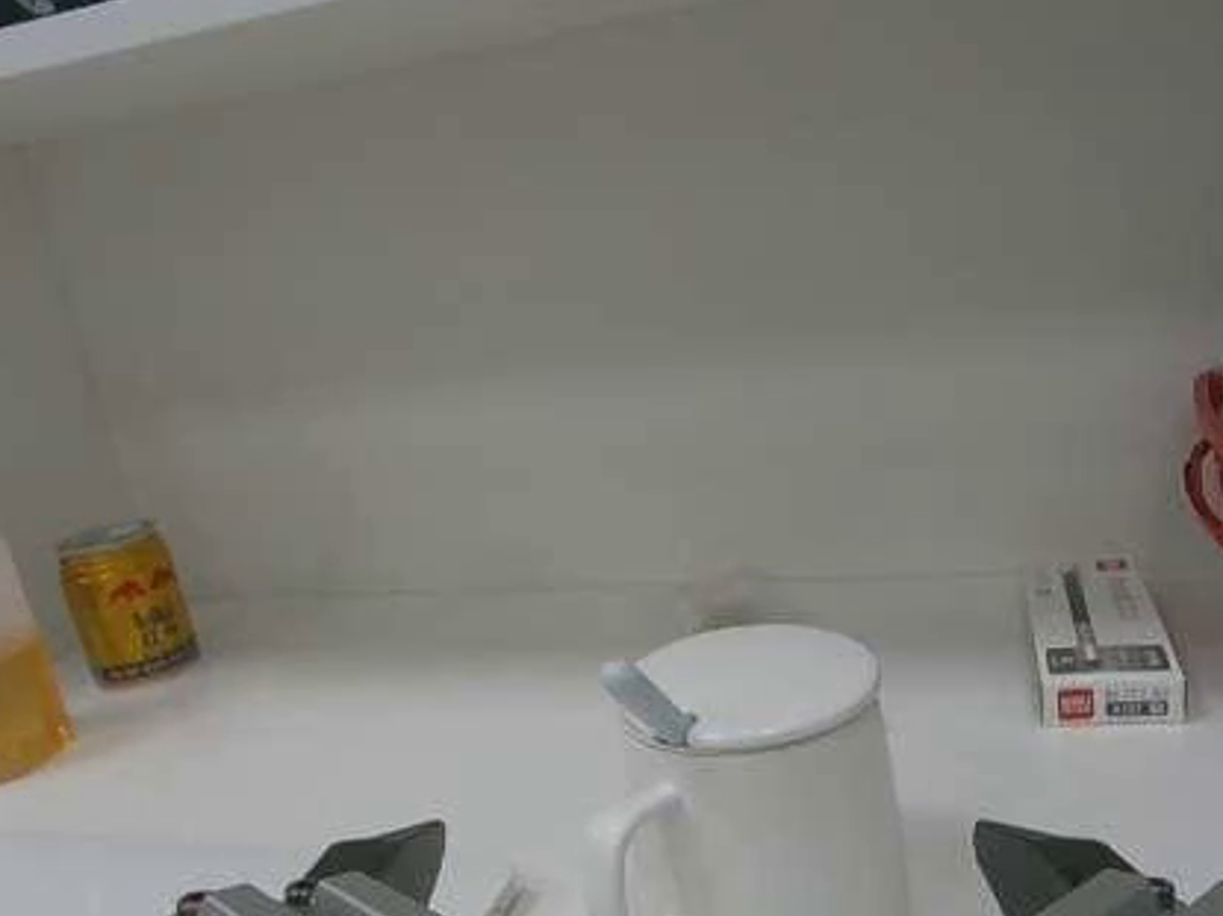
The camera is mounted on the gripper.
Operator: Tell me: the small can at (122, 584) or the white mug at (755, 755), which is nearer the camera? Tell me briefly.
Robot: The white mug, I think.
Operator: Whats the length of the small can at (122, 584)
Answer in mm. Tell me briefly.
Robot: That's around 94 millimeters.
